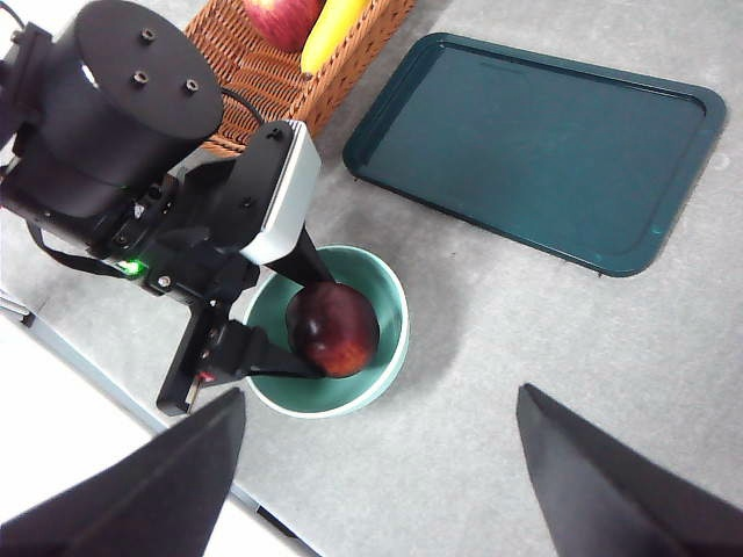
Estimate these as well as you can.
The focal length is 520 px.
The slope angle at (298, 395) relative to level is 65 degrees.
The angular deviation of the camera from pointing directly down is 30 degrees.
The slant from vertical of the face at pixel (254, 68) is 87 degrees.
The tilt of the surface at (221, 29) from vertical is 22 degrees.
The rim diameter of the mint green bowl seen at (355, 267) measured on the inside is 0.106 meters.
